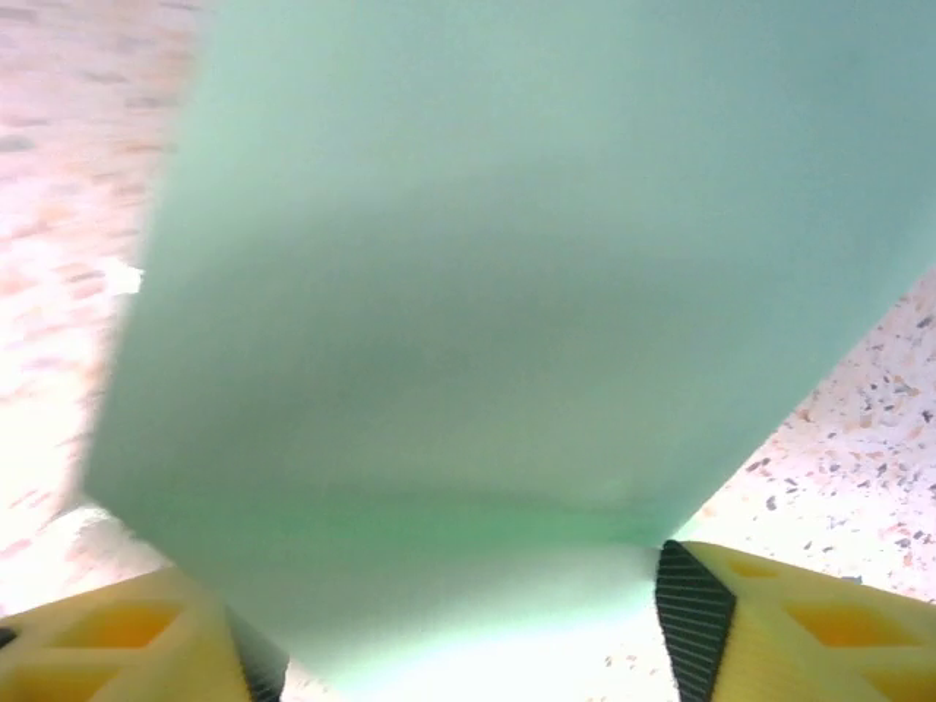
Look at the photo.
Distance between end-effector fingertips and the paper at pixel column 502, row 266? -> 51 millimetres
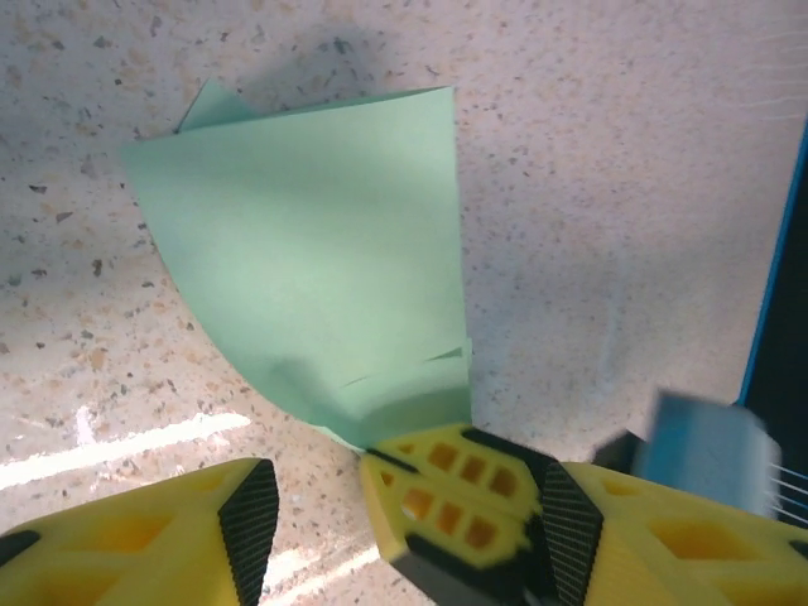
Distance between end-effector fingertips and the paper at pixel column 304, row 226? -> 94 millimetres
